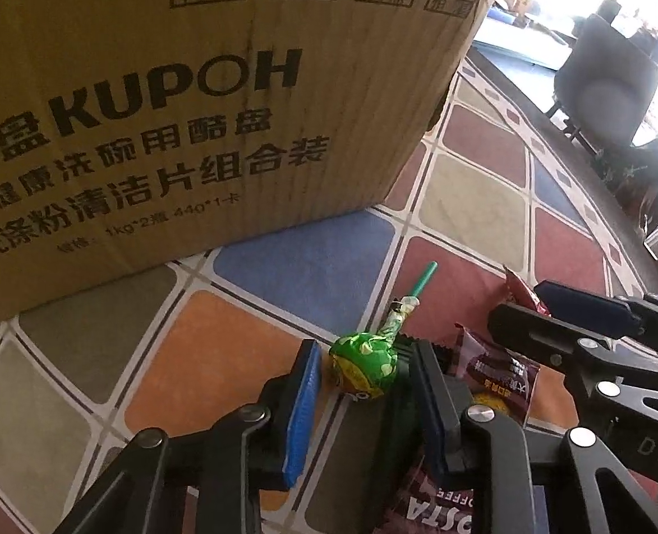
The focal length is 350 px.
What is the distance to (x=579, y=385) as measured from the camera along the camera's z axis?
80 millimetres

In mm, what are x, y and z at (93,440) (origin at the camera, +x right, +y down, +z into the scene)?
(-94, 67, 99)

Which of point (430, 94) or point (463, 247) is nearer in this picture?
point (430, 94)

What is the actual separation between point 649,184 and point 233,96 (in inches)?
21.43

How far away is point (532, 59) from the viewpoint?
2.049 metres

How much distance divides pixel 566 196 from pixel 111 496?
30.0 cm

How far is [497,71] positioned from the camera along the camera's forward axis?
0.992ft

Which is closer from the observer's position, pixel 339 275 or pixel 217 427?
pixel 217 427

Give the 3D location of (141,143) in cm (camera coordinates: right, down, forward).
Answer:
(-5.1, -3.2, 7.8)

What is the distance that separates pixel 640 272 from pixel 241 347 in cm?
29.5

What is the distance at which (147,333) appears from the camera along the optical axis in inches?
4.90

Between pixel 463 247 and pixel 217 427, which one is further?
pixel 463 247

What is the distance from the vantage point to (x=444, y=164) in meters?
0.202

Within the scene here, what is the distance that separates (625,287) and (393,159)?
0.205 m

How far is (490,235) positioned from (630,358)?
0.114 meters

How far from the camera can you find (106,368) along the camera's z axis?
114 mm

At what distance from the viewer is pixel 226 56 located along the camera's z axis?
0.067 metres

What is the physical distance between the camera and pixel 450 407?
78 mm

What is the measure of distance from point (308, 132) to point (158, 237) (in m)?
0.067

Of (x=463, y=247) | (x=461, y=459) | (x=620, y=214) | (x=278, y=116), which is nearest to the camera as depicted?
(x=461, y=459)

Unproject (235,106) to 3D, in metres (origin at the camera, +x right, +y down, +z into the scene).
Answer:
(-0.025, -0.042, 0.082)

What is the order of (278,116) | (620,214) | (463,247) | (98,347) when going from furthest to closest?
(620,214) → (463,247) → (98,347) → (278,116)

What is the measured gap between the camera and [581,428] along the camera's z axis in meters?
0.060
